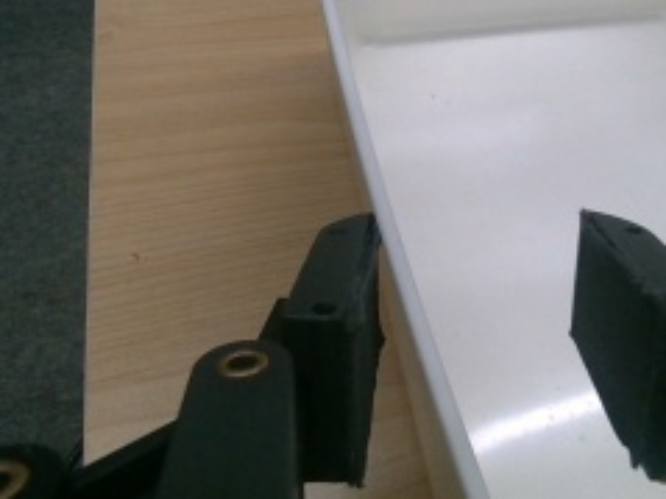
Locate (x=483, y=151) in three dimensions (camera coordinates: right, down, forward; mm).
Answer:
(57, -37, 222)

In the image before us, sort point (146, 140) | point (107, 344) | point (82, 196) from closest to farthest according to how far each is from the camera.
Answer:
point (107, 344) → point (146, 140) → point (82, 196)

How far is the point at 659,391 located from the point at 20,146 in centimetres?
112.7

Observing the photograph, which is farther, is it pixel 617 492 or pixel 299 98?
pixel 299 98

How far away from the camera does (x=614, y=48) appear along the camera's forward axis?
25.0cm

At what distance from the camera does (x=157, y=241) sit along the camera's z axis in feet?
0.69

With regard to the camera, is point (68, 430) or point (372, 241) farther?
point (68, 430)

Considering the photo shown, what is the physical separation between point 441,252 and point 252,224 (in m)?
0.07

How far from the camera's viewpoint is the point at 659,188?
21.1 cm

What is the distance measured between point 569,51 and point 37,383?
0.79m

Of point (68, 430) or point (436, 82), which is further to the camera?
point (68, 430)

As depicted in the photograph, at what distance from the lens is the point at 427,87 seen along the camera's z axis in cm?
24.1

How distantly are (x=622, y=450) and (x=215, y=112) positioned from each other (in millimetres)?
186

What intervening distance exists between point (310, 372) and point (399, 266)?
22 mm

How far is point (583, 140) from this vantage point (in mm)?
224

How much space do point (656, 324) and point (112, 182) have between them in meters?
0.20

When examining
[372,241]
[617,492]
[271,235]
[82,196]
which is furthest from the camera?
[82,196]

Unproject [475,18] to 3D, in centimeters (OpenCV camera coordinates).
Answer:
(6.2, -10.1, 25.5)

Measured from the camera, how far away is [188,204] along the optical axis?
219 millimetres

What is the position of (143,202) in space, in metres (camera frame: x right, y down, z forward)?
(-0.065, -0.017, 0.220)

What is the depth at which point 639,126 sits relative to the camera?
22.7 cm

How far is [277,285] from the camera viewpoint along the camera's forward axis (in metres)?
0.20

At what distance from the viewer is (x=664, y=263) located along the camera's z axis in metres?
0.08
